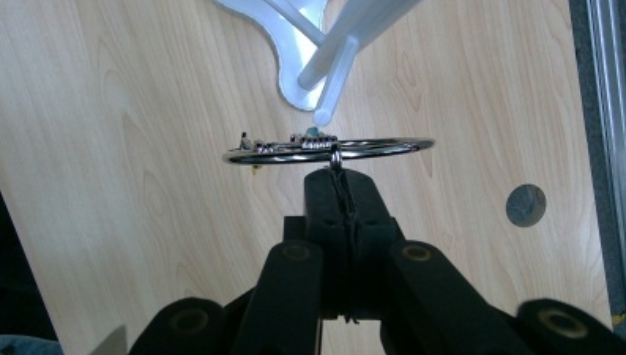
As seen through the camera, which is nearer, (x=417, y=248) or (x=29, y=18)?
(x=417, y=248)

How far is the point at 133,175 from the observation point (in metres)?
0.321

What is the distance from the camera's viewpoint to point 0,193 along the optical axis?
0.325 meters

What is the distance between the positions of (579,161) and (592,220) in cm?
7.3

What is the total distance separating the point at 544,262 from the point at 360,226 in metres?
0.425

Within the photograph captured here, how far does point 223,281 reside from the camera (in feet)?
1.140

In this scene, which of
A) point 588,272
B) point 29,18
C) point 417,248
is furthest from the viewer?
point 588,272

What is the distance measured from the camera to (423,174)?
0.367 meters

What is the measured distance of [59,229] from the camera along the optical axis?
31.7 cm

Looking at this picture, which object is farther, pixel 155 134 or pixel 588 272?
pixel 588 272

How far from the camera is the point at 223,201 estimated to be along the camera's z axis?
13.27 inches

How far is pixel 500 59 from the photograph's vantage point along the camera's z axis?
36.3cm

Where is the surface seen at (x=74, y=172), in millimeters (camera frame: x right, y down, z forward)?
(-223, -4, 313)

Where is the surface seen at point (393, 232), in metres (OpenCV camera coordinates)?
(0.019, 0.013, 0.081)

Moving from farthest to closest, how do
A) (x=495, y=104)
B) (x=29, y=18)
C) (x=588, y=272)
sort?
(x=588, y=272), (x=495, y=104), (x=29, y=18)

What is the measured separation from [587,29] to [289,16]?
126.5 cm

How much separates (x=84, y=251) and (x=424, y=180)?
349 millimetres

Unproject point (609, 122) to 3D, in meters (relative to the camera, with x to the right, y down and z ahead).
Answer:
(0.938, -0.175, 1.098)

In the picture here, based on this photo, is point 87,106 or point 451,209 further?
point 451,209

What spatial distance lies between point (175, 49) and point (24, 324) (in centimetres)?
33.2

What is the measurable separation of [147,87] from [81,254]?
17.3cm

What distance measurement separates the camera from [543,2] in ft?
1.191

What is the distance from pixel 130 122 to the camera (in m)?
0.315
